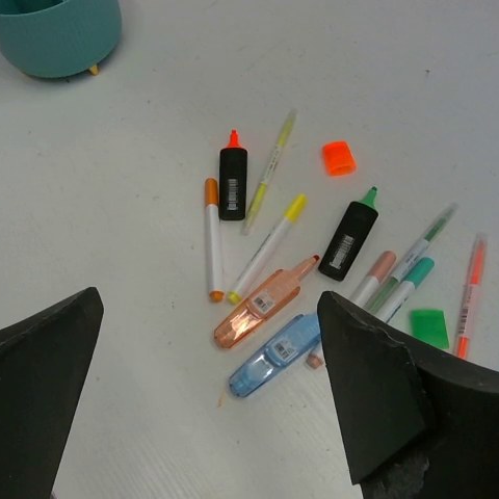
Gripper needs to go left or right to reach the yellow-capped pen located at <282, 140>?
right
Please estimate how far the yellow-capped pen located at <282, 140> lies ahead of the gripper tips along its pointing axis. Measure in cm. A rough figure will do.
about 27 centimetres
